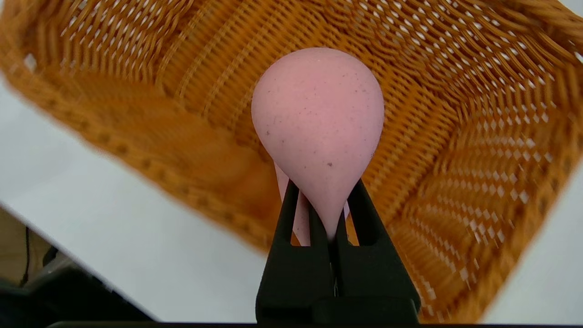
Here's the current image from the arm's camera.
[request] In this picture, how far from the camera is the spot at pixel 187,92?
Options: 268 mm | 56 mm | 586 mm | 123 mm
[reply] 268 mm
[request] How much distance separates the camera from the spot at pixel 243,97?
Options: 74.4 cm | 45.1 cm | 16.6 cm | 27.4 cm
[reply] 27.4 cm
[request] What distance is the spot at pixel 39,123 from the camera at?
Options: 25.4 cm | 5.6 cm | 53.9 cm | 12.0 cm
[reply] 25.4 cm
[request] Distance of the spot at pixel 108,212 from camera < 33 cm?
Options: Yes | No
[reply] Yes
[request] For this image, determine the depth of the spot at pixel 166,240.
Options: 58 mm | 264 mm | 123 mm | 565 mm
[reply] 264 mm
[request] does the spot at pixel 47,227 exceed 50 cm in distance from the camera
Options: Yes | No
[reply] No
